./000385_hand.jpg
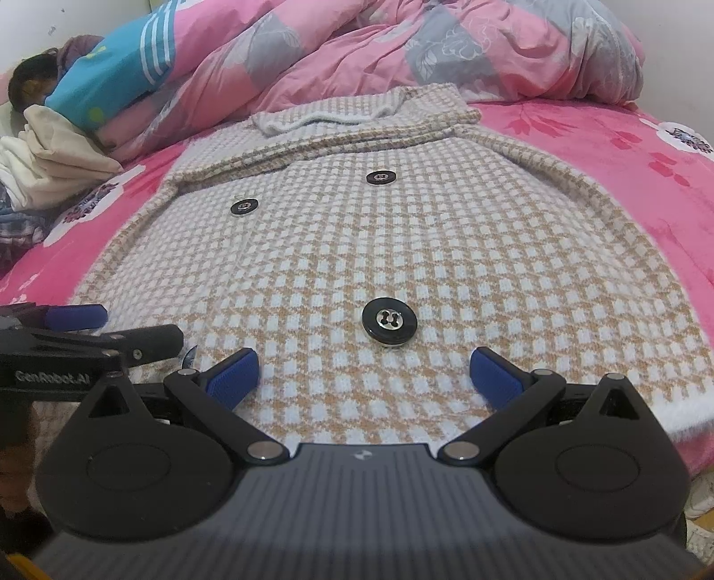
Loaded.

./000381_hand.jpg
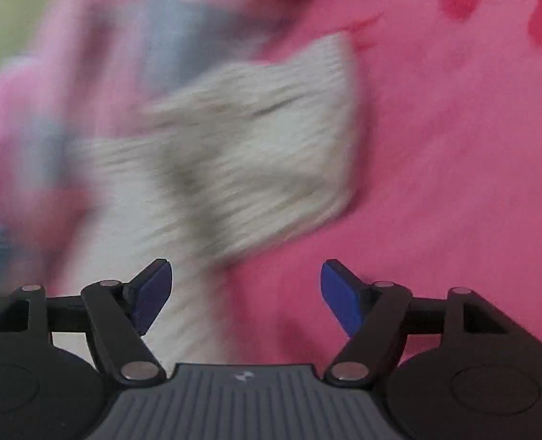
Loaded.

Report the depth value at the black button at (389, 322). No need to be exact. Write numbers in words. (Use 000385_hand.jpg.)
One hundred fifty-eight millimetres

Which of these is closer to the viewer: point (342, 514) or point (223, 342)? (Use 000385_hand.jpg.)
Point (342, 514)

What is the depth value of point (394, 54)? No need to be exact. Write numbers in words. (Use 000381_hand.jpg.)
Two hundred twenty-five millimetres

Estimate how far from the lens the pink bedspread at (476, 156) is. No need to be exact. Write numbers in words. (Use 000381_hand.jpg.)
One hundred fifty millimetres

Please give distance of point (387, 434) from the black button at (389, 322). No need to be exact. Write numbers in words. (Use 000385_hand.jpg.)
Fifty-six millimetres

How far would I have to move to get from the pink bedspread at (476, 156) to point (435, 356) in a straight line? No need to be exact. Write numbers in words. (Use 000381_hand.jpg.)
One hundred twenty-two millimetres

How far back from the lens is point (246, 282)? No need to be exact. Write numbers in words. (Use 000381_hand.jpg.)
Two hundred thirty-seven millimetres

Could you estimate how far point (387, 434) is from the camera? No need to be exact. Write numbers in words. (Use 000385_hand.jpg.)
One hundred eighteen millimetres

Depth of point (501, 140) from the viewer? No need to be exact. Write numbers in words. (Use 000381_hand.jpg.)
One hundred forty-one millimetres

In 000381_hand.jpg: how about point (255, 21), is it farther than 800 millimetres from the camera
Nope

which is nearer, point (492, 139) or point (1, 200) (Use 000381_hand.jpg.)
Point (492, 139)

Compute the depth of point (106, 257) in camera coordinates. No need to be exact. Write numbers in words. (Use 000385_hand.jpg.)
Two hundred forty-eight millimetres

